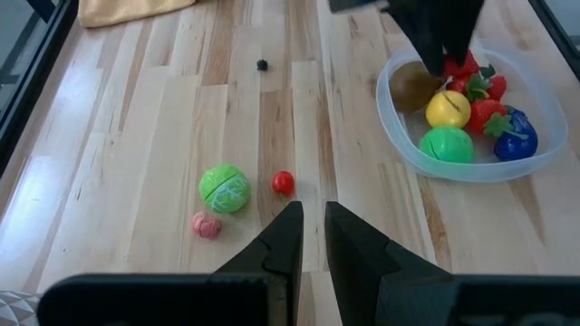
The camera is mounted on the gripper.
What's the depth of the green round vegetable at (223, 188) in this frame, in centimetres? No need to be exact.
28 centimetres.
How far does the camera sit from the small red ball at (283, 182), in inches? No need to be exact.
12 inches.
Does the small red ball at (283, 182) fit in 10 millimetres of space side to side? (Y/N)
N.
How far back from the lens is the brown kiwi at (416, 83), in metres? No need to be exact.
0.31 metres.
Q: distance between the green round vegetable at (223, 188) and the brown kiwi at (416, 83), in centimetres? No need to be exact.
23 centimetres.
